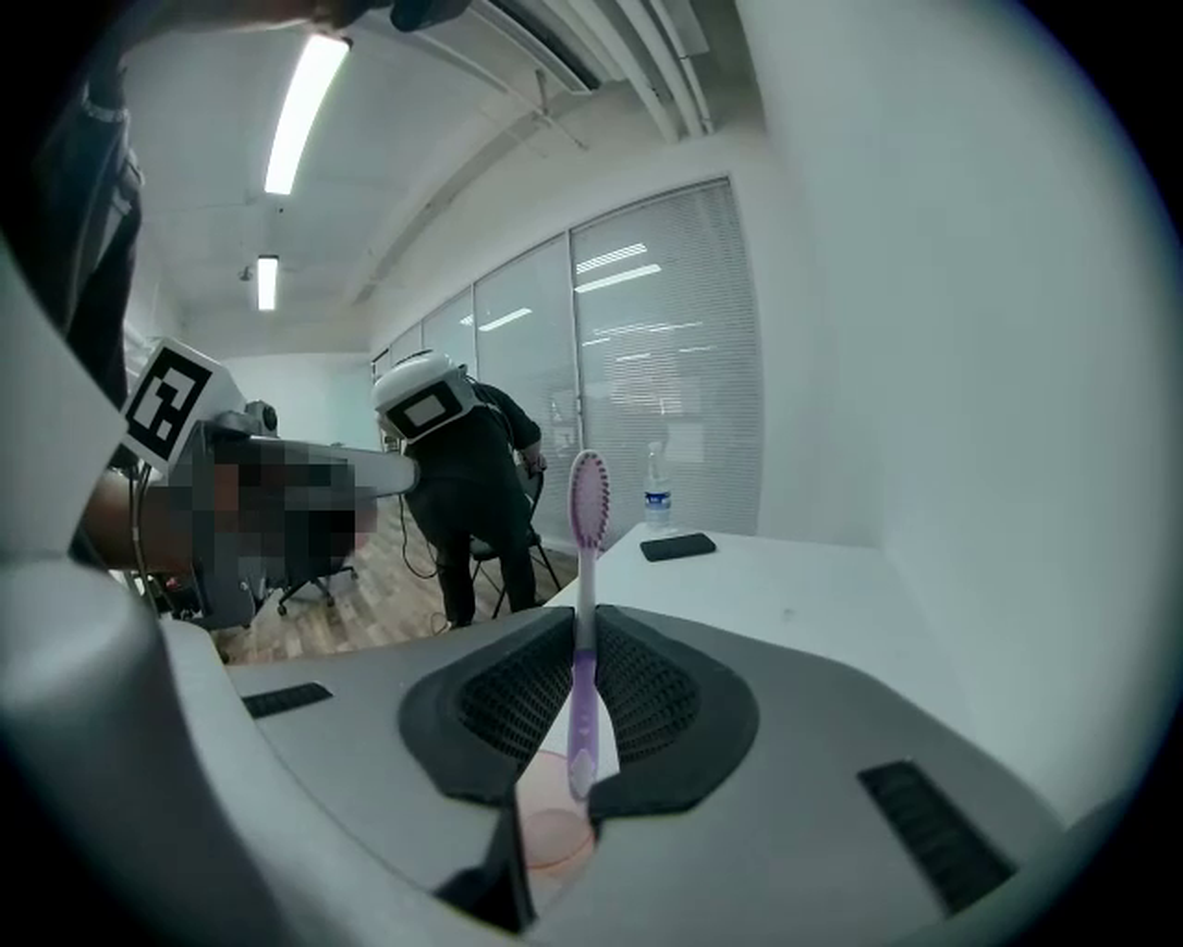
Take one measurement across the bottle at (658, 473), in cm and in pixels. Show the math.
Physical size ~ 20.2 cm
Edges: (658, 442), (658, 528)
Size in pixels = 528 - 442 = 86 px
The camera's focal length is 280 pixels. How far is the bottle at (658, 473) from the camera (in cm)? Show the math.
Distance = focal length * physical size / size in pixels = 280 * 20.2 / 86 = 65.8 cm
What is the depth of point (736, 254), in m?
1.11
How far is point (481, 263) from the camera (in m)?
2.02
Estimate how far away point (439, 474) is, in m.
0.92
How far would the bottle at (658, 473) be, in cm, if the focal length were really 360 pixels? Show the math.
Distance = focal length * physical size / size in pixels = 360 * 20.2 / 86 = 84.6 cm
